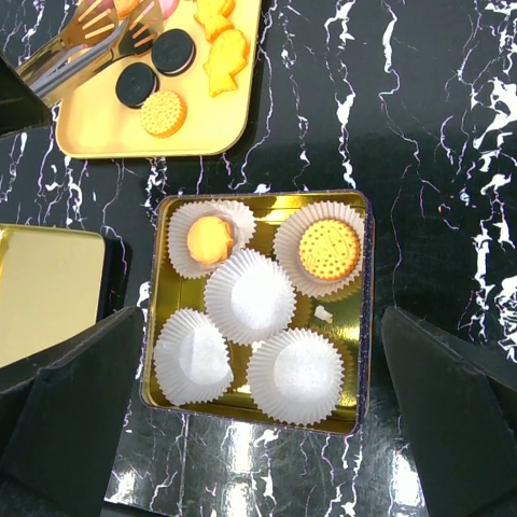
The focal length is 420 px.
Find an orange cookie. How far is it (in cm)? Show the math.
Position in the image: (330, 245)
Edges: (330, 220), (330, 280)
Span in the image = 280 - 220 = 60 px
Physical span ≈ 4.7 cm
Distance from the camera = focal length · physical span / span in the image = 420 · 4.7 / 60 = 32.9 cm
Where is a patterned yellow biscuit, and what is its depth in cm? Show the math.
Position in the image: (229, 51)
Edges: (213, 95), (238, 30)
Span in the image = √((238 - 213)² + (95 - 30)²) = 70 px
Physical span ≈ 6.3 cm
Distance from the camera = focal length · physical span / span in the image = 420 · 6.3 / 70 = 37.8 cm
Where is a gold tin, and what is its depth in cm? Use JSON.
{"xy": [36, 290], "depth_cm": 44.3}
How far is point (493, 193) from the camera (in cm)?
31.6
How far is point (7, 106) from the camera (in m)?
0.297
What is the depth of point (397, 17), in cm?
36.1
